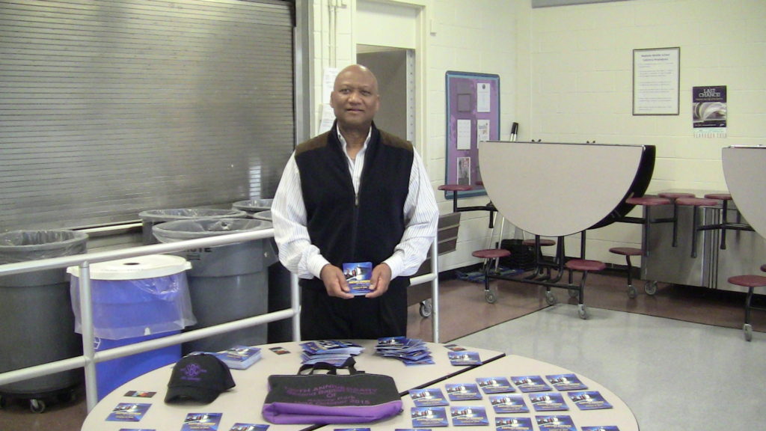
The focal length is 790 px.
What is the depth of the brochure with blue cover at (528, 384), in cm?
200.2
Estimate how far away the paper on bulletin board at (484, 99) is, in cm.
689.8
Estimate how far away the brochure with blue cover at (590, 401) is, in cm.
189.0
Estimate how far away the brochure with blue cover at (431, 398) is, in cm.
192.0
